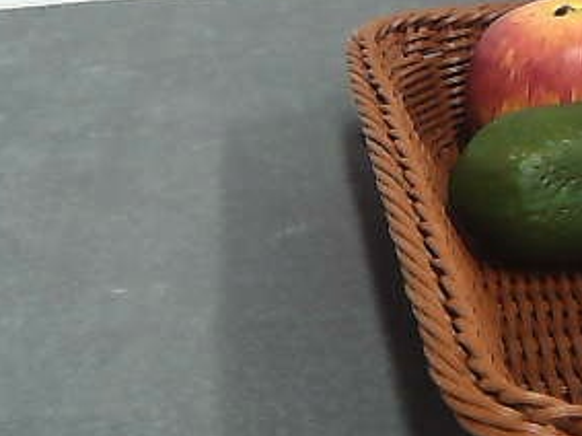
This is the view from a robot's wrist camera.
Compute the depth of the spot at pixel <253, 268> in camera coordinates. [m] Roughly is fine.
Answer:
That's 0.38 m.
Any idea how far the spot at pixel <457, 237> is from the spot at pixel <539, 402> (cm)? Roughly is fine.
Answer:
Around 13 cm, point to point.
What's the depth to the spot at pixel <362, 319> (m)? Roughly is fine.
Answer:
Depth: 0.35 m.
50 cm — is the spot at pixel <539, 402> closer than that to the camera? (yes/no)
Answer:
yes
